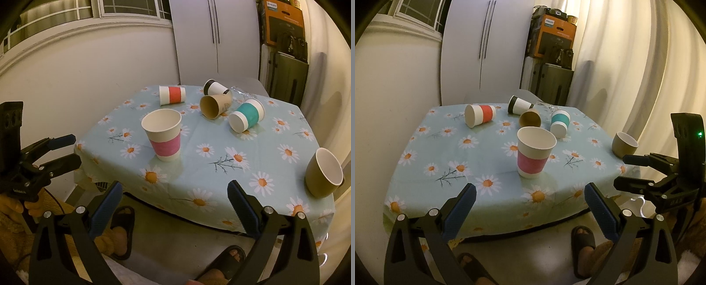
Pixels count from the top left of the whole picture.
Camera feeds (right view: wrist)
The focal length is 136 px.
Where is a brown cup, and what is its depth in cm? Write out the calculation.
Position in the image: (530, 118)
Opposite edges: (519, 118), (540, 118)
Apparent span = 540 - 519 = 21 px
Actual span: about 6.7 cm
Distance from the camera = focal length * actual span / apparent span = 136 * 6.7 / 21 = 43.4 cm
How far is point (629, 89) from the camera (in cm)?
73.7
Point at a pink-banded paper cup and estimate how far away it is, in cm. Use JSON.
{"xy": [534, 152], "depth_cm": 23.1}
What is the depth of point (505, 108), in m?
0.57
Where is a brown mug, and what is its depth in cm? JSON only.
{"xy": [625, 145], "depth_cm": 37.2}
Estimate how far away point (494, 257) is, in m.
0.42
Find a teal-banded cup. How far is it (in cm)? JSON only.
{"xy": [560, 123], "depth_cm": 41.3}
